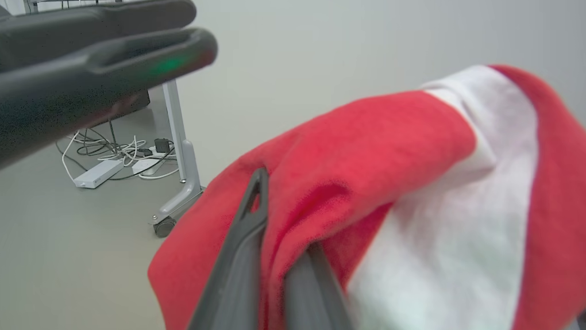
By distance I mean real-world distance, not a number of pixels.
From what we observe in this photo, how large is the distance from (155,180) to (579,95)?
1239 millimetres

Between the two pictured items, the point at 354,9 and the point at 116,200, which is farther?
the point at 116,200

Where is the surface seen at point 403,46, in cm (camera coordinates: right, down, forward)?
(20.1, -21.7, 52.4)

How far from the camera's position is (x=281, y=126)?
70.9 centimetres

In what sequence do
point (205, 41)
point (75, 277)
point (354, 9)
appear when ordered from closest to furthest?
point (205, 41), point (354, 9), point (75, 277)

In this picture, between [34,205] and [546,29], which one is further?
[34,205]

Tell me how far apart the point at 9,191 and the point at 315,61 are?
1.348 metres

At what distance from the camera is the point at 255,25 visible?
624 mm

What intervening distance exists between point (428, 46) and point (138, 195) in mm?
1042

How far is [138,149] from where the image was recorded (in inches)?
51.32

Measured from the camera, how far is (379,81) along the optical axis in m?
0.568

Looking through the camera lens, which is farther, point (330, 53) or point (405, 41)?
point (330, 53)

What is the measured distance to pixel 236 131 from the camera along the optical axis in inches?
30.80

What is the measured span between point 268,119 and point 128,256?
56.0cm

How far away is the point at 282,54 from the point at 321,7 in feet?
0.418

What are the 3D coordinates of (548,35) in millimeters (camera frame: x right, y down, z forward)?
(391, -198, 435)

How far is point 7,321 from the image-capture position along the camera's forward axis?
58.6 centimetres

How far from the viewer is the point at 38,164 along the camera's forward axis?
4.151ft

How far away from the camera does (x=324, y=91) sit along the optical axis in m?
0.623

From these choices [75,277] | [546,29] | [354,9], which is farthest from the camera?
[75,277]

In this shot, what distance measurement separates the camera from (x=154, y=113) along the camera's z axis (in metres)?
1.961

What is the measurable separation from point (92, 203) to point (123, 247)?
12.59 inches

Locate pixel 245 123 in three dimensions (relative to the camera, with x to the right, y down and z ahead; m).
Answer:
(-0.132, -0.112, 0.757)
